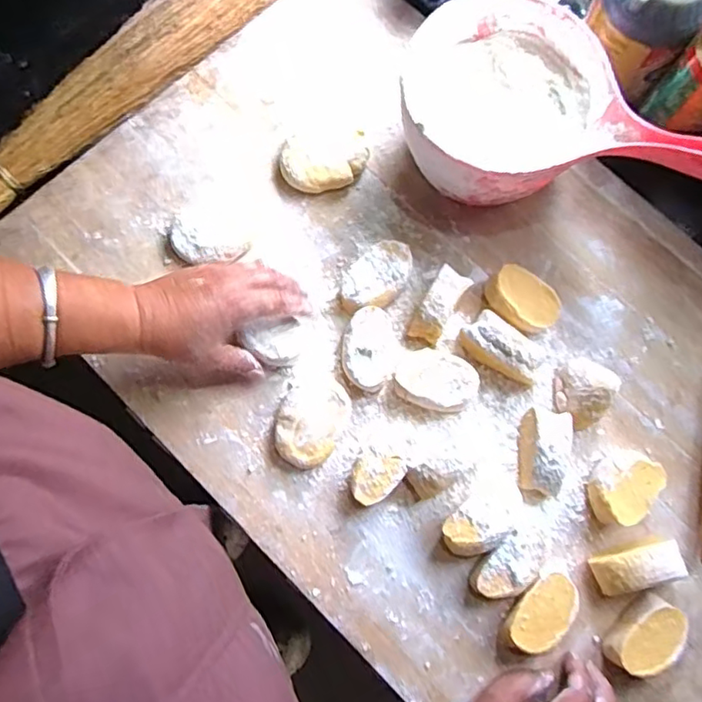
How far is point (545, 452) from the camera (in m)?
0.441
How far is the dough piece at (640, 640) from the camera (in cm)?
43.1
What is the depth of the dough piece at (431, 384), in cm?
47.7
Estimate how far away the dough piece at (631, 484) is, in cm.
45.8
